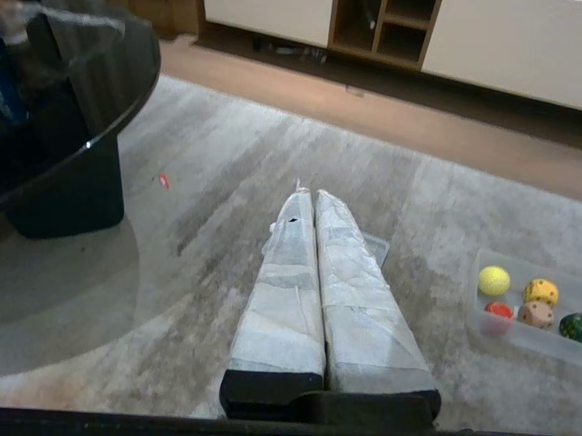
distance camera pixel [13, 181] 1.5 feet
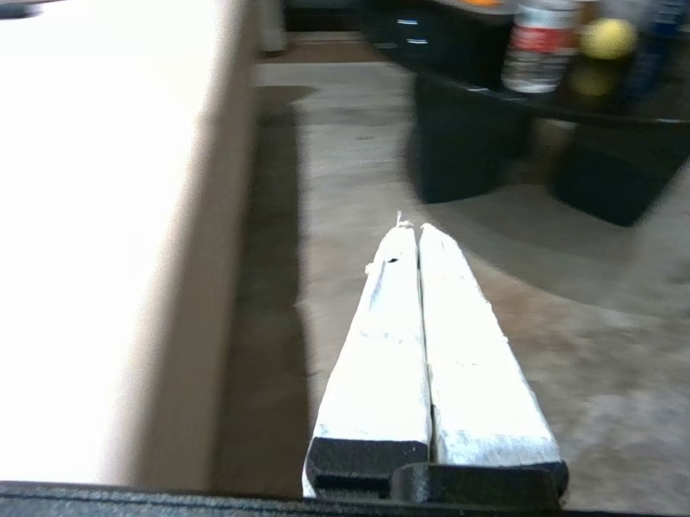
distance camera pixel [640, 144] 3.3 feet
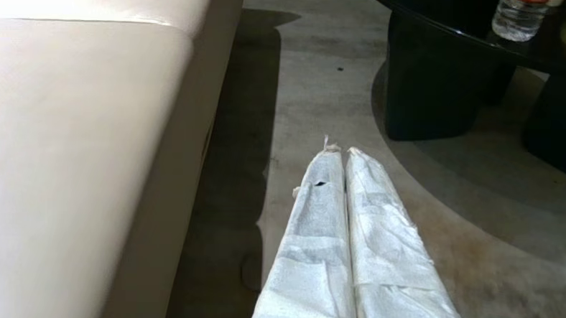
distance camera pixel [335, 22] 5.6 feet
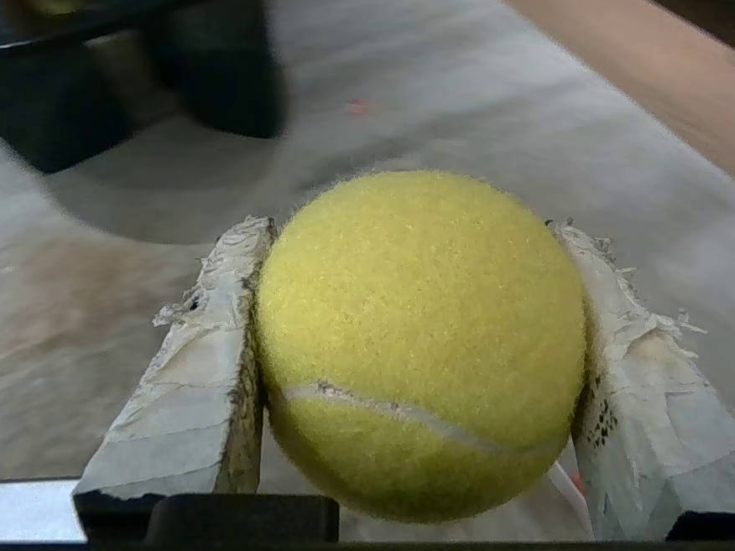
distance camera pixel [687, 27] 4.1 feet
